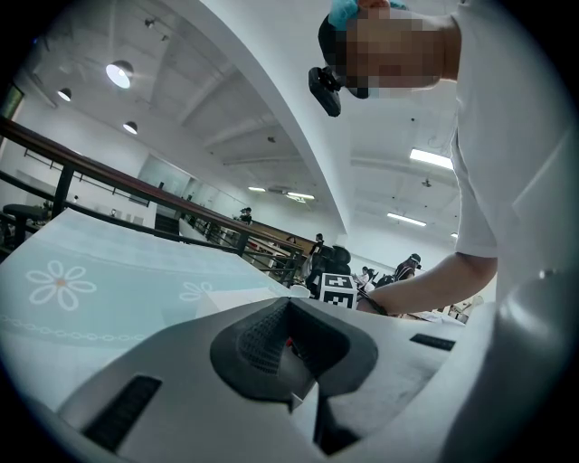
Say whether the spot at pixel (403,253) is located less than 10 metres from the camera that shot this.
yes
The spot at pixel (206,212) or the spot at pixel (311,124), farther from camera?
the spot at pixel (311,124)
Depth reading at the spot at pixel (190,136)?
4.24 metres
